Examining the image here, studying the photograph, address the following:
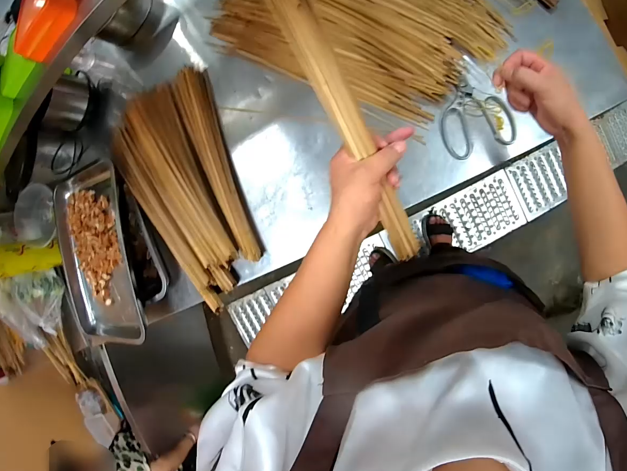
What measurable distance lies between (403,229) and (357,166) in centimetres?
9.2

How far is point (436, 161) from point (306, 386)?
1.307 ft

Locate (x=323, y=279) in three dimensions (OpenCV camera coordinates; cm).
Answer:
(1.1, 4.6, 35.0)

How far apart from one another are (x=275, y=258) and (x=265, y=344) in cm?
24.6

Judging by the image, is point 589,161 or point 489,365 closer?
point 489,365

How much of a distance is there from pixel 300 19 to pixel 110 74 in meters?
0.71

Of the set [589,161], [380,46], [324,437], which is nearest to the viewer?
[324,437]

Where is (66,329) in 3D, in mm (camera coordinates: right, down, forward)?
(-806, 315, 814)

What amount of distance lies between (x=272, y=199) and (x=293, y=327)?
0.28 metres

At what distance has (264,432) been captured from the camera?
0.667 feet

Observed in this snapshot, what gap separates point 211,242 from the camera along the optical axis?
1.839 feet

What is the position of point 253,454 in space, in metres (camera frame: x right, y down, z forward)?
(-0.047, 0.154, 0.193)

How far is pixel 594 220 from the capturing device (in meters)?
0.27

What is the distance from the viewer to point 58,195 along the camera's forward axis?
655 mm

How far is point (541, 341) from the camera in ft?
0.59

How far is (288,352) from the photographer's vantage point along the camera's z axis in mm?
354

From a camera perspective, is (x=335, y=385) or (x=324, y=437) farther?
(x=335, y=385)

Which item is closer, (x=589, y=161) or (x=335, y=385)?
(x=335, y=385)

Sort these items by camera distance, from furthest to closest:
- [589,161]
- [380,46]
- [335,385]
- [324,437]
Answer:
[380,46] → [589,161] → [335,385] → [324,437]

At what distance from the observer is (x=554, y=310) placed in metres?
1.15

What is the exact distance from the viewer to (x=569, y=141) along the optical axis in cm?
28.3

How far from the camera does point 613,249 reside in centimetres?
26.0

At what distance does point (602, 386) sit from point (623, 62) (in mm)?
1280
